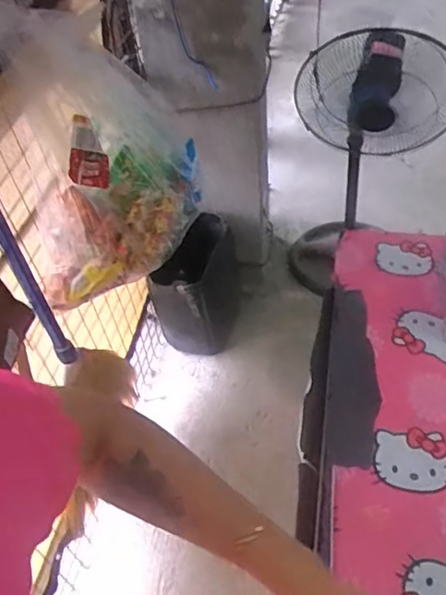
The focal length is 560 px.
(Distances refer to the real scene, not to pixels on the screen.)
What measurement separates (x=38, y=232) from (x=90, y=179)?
19.1 cm

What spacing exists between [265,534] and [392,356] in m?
0.345

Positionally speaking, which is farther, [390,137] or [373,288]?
[390,137]

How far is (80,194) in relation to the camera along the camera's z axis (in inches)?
40.07

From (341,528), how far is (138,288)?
1.179m

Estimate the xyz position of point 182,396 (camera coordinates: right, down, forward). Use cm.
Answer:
(-13.7, 33.5, 188.8)

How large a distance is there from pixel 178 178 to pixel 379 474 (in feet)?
2.232

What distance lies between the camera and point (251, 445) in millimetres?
1675

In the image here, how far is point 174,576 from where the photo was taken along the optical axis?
1.459m

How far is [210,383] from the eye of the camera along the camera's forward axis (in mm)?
1880

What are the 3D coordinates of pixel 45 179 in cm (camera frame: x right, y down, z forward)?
(-35.6, -23.7, 112.1)

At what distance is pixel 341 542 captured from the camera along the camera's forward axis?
0.558 meters

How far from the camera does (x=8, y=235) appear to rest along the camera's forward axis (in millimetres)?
1024

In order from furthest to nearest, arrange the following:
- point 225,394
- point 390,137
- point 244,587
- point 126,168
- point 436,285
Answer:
point 225,394 → point 390,137 → point 244,587 → point 126,168 → point 436,285

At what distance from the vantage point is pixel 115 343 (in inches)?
61.13

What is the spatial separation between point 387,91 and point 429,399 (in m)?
1.131

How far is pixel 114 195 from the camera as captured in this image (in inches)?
40.50

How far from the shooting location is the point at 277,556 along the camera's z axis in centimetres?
42.2

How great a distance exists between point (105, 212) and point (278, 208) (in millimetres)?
1583

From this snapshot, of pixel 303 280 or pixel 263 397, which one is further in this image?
pixel 303 280

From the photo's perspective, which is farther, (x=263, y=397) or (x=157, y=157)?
(x=263, y=397)

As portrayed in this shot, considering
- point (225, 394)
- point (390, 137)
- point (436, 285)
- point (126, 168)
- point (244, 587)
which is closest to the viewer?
point (436, 285)

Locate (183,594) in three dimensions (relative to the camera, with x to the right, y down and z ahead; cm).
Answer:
(-10.2, 76.1, 143.5)
